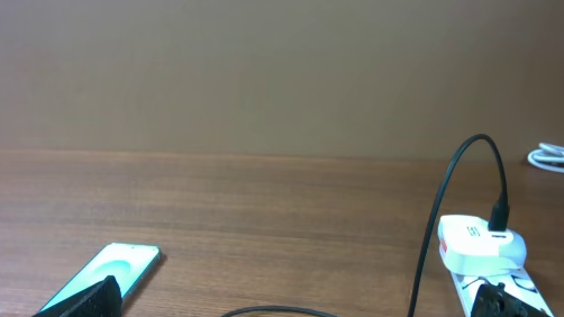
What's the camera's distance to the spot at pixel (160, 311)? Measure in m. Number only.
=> 0.332
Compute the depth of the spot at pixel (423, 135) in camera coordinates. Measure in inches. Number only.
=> 23.7
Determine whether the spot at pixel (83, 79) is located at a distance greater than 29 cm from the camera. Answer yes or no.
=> Yes.
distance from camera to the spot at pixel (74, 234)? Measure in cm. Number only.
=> 45.2
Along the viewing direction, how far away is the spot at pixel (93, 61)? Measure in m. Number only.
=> 0.629
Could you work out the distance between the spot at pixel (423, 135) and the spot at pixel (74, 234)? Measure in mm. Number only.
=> 529
